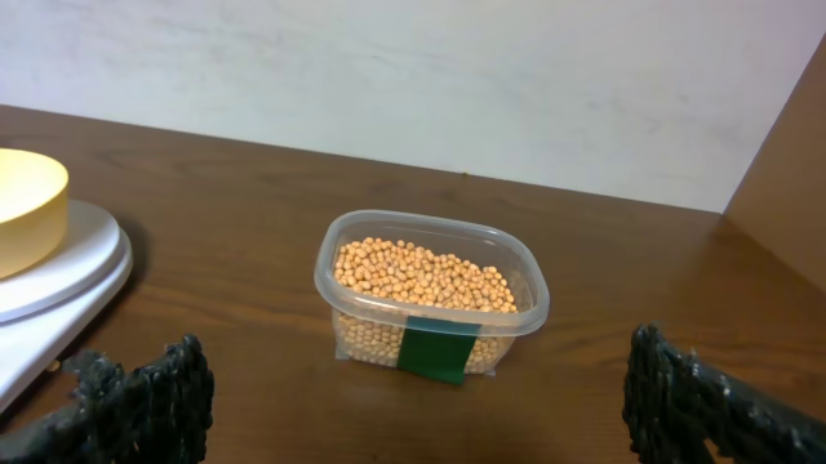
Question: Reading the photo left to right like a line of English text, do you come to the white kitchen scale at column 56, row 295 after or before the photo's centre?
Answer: before

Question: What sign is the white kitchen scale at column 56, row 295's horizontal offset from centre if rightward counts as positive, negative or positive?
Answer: negative

